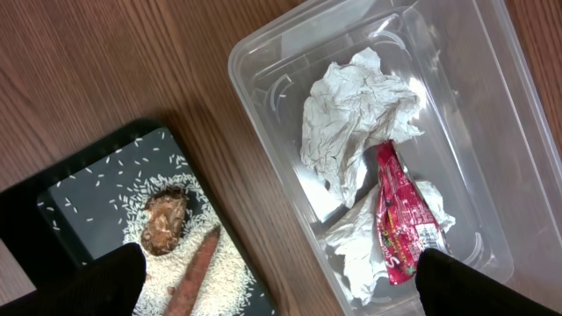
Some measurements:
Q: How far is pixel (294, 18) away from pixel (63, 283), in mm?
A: About 183 millimeters.
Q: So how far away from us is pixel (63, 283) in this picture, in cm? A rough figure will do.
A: 6 centimeters or so.
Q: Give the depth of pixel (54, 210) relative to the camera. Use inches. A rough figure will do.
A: Roughly 12 inches from the viewpoint.
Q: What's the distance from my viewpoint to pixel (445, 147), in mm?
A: About 307 millimeters from the camera.
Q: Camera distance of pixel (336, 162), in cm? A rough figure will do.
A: It's 29 centimeters away.
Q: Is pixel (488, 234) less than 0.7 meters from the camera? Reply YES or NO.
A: YES
